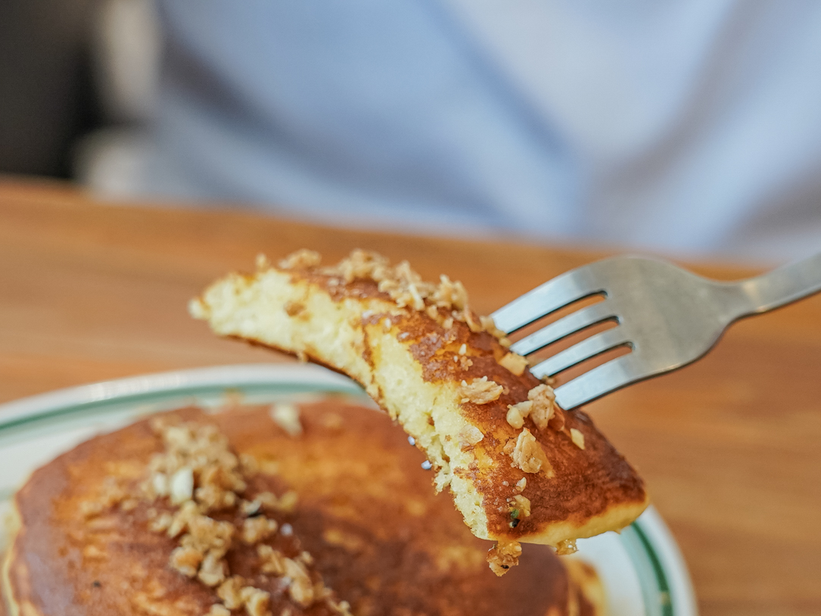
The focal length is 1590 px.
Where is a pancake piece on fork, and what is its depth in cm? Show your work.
Pixel: (442, 393)
Edge pixels: (260, 262), (627, 523)
Size in the image = √((627 - 260)² + (523 - 262)²) = 450 px
Real size ≈ 8.0 cm
Distance from the camera = focal length × real size / size in the image = 1590 × 8.0 / 450 = 28.3 cm
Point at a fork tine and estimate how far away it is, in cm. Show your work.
Pixel: (565, 327)
Edge pixels: (512, 351), (614, 306)
Size in the image = √((614 - 512)² + (351 - 306)²) = 111 px
Real size ≈ 2.1 cm
Distance from the camera = focal length × real size / size in the image = 1590 × 2.1 / 111 = 30.1 cm
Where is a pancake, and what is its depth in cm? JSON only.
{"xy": [352, 552], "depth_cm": 32.2}
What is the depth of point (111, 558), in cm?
30.2
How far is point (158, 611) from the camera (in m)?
0.29
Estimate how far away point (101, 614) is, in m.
0.29
